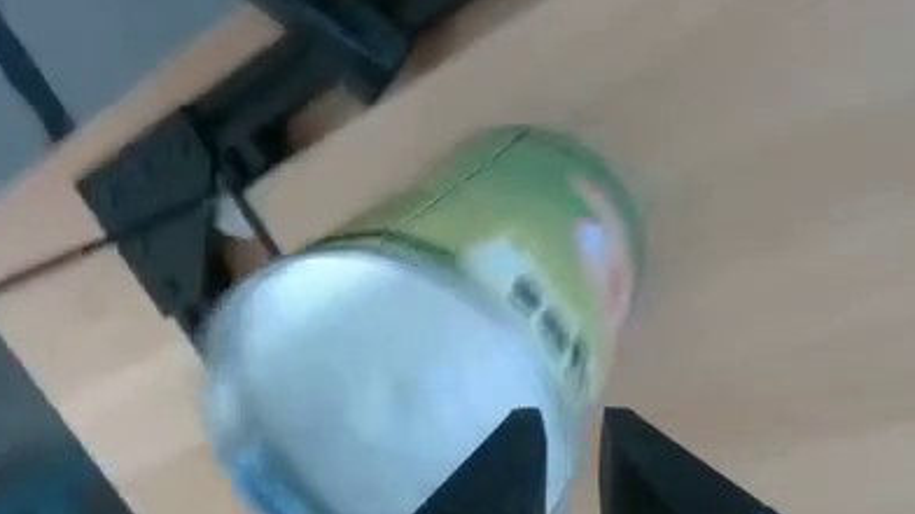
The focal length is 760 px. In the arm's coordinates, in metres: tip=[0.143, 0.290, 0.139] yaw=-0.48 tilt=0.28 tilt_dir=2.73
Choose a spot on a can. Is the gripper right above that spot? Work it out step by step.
Can: pixel (437, 321)
Where the gripper would land: (640, 257)
Error right in the image ≈ -0.027 m
Error up in the image ≈ 0.010 m (as if seen from straight overhead; perspective puts the point's pixel below the landing spot)
Image right, in the arm's axes = (cos(yaw), sin(yaw)) = (cos(-0.48), sin(-0.48)) = (0.887, -0.462)
Image up, in the arm's axes = (-sin(yaw), cos(yaw)) = (0.462, 0.887)
Move = error right · image right + error up · image up = -0.027 · (0.887, -0.462) + 0.010 · (0.462, 0.887) = (-0.019, 0.021) m
New position = tip + move = (0.143, 0.290) + (-0.019, 0.021) = (0.124, 0.311) m
Length of the move = √((-0.019)² + 0.021²) = 0.028 m
Lined up (within 0.02 m)? 0.028 ≥ 0.02, so no
